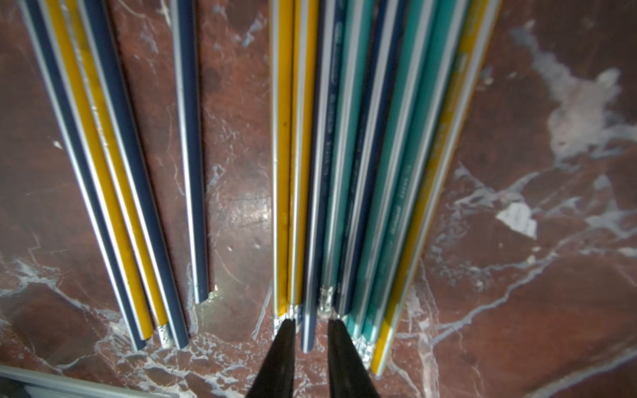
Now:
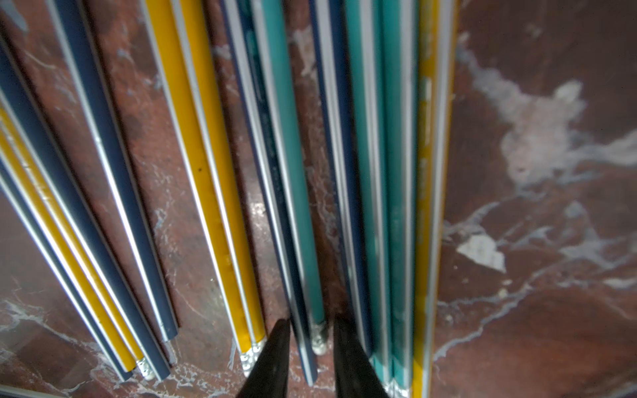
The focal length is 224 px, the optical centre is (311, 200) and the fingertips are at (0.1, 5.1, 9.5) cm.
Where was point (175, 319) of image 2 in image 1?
[207, 283]
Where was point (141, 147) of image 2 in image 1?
[214, 101]
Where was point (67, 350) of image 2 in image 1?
[75, 319]
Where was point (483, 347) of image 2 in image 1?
[507, 314]
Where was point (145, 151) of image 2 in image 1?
[217, 105]
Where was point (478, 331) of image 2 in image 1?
[504, 297]
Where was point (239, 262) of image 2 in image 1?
[297, 221]
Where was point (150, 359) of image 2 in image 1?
[173, 324]
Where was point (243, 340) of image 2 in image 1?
[280, 303]
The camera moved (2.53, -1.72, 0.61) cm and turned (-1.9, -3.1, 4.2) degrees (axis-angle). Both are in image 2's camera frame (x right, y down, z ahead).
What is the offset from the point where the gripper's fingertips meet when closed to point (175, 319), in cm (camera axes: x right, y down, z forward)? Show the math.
In image 1: (207, 283)
Lens distortion: small
Without the rotation = (207, 283) rotated by (1.9, 3.1, -4.2) degrees = (228, 280)
Disparity in x = 228 - 175 = 53 px
Pixels from centre = 228 - 311 = -83 px
Depth = (focal length · move right - pixels from centre · move ahead) / disparity = (224 · 2.53 - (-83) · 0.61) / 53 = (566.72 - (-50.63)) / 53 = 617.35 / 53 = 11.6 cm
Right of the camera ≈ -7.0 cm
Down from the camera ≈ 5.8 cm
Offset = (right, down, depth) - fingertips = (-7.0, 5.8, 11.6) - (0.1, 5.1, 9.5) = (-7.1, 0.7, 2.1) cm
Between the fingers? no
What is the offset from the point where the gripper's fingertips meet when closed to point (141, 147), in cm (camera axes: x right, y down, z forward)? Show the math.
In image 1: (214, 101)
Lens distortion: small
Without the rotation = (214, 101) rotated by (1.9, 3.1, -4.2) degrees = (220, 101)
Disparity in x = 220 - 141 = 79 px
Pixels from centre = 220 - 311 = -91 px
Depth = (focal length · move right - pixels from centre · move ahead) / disparity = (224 · 2.53 - (-91) · 0.61) / 79 = (566.72 - (-55.51)) / 79 = 622.23 / 79 = 7.9 cm
Right of the camera ≈ -6.0 cm
Down from the camera ≈ -1.7 cm
Offset = (right, down, depth) - fingertips = (-6.0, -1.7, 7.9) - (0.1, 5.1, 9.5) = (-6.1, -6.8, -1.6) cm
Between the fingers? no
